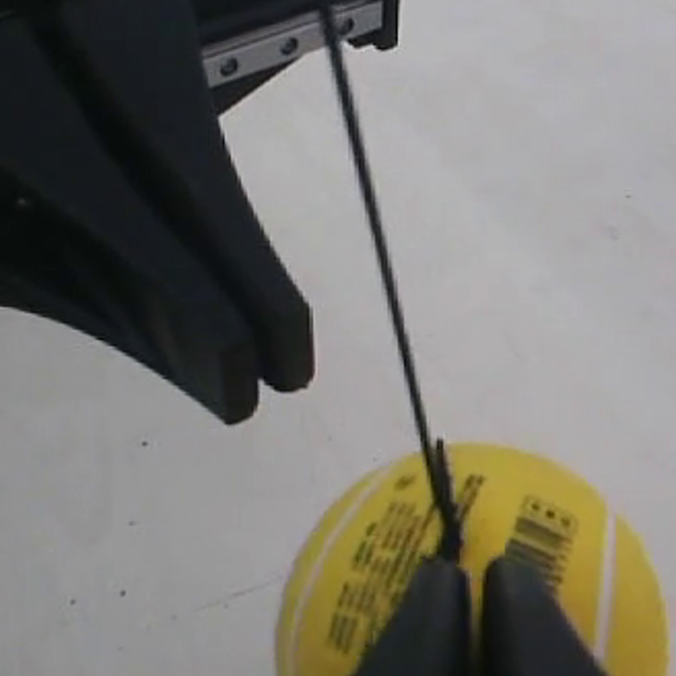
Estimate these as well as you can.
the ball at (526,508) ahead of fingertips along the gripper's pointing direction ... 0.7 cm
